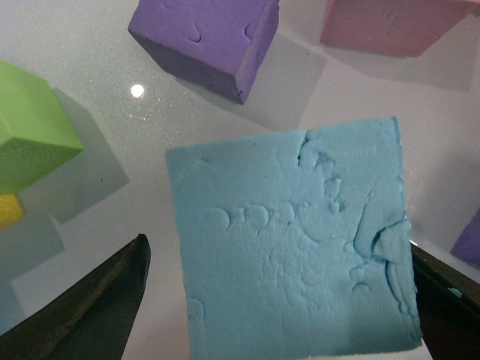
In the wrist camera image, pointing straight at the blue block requires the gripper to move up.
The blue block appears at a camera distance of 3 in.
